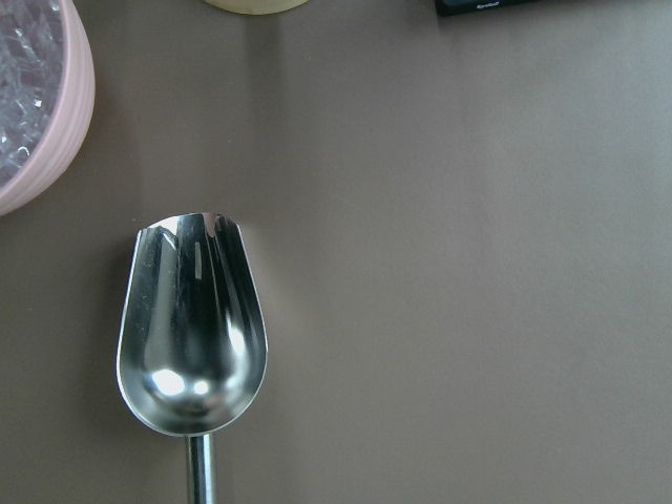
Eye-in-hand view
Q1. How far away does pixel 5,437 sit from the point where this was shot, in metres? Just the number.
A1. 0.351

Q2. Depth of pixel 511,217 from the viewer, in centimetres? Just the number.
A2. 35.2

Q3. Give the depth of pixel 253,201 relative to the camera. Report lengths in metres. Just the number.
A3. 0.352

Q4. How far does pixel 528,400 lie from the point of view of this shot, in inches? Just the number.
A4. 13.8

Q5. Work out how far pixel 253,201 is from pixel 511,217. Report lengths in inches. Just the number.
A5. 7.4

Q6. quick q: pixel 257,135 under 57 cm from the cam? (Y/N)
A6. Y

